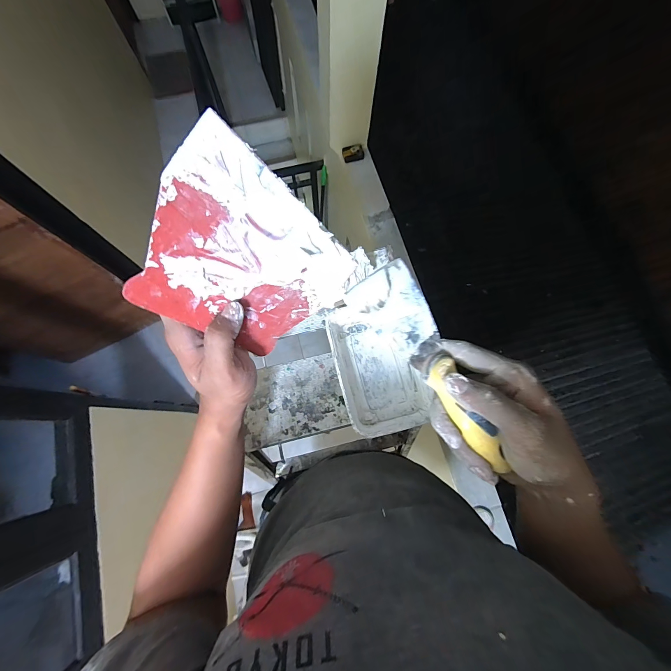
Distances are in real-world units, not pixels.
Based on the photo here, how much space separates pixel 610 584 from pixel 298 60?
2.83 m

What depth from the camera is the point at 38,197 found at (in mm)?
1399

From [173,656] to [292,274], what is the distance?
308mm

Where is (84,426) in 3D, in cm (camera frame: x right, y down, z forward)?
(-95.7, 34.6, 121.5)

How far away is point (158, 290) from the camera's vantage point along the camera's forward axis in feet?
0.74

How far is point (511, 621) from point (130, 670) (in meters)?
0.28

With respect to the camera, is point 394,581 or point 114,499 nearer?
point 394,581

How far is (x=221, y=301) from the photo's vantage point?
0.26 m

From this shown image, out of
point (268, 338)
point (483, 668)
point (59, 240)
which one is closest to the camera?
point (483, 668)

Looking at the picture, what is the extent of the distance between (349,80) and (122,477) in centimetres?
181.3

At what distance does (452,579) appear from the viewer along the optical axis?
24.7 centimetres

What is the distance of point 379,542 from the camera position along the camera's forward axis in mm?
283

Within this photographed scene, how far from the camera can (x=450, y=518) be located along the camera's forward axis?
0.34 meters

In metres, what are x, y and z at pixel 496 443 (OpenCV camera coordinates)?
(0.126, 0.084, 0.248)

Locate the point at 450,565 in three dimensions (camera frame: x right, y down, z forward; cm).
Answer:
(9.6, 19.1, 26.4)

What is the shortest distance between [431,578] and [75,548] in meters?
1.38

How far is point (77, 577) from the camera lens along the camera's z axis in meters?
1.04

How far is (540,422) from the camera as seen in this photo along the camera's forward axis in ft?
0.72

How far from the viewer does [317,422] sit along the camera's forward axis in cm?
43.5

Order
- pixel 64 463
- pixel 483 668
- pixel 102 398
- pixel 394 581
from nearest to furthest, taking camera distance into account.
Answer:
pixel 483 668
pixel 394 581
pixel 64 463
pixel 102 398

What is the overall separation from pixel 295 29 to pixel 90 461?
260.0 cm

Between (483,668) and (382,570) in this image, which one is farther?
(382,570)

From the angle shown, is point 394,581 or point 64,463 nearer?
point 394,581
